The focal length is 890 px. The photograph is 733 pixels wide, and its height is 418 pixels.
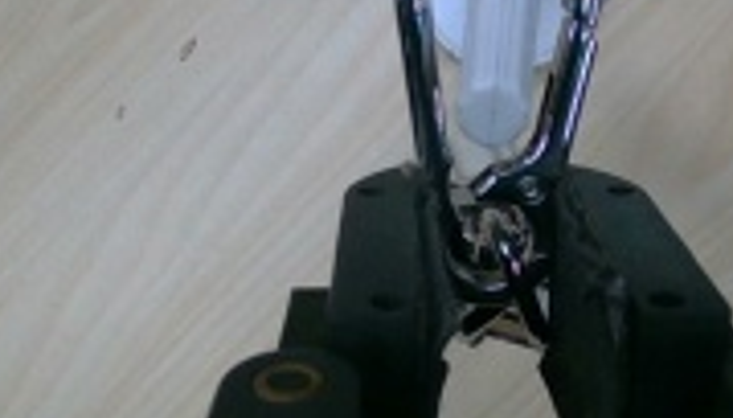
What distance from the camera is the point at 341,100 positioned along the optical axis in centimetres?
30.5

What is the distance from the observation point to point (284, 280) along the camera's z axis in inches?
12.28

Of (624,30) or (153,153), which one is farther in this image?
(153,153)

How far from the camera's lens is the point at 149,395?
1.055ft

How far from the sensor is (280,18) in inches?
12.08

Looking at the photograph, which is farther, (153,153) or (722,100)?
(153,153)

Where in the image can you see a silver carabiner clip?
(493,30)

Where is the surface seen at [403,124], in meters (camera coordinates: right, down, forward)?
(0.013, -0.029, 0.303)

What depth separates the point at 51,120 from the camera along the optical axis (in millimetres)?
321

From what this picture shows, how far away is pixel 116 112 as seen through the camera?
0.317 meters

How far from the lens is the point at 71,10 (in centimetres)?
31.7

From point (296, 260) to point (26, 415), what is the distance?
115mm

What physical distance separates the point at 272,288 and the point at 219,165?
0.047 m

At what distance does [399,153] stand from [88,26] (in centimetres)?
11.9

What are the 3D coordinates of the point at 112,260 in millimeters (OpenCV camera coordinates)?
(-89, 18, 320)

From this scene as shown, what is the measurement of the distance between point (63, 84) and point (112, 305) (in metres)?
0.080

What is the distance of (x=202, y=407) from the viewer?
319 mm
